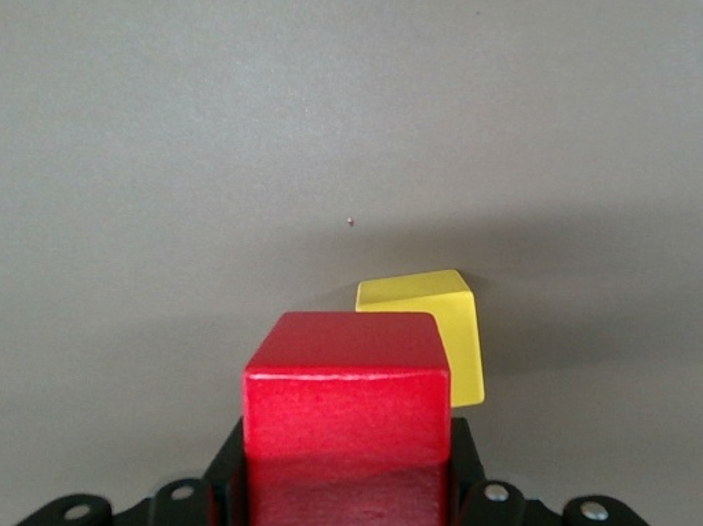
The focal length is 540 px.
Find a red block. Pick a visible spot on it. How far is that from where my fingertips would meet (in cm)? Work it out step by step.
Where the fingertips would meet: at (352, 444), depth: about 16.4 cm
Red block: at (346, 388), depth: about 13.5 cm
Ahead = object depth - fingertip depth = 13.5 - 16.4 = -2.9 cm
Right of the fingertips: about 0.0 cm
Down from the fingertips: about -2.5 cm
Total distance = sqrt(ahead^2 + right^2 + down^2) = sqrt((-2.9)^2 + 0.0^2 + (-2.5)^2) = 3.8 cm
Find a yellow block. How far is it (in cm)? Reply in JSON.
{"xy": [439, 292], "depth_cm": 22.2}
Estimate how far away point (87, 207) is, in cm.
25.7
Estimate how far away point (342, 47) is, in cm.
24.7
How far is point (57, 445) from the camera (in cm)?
27.7
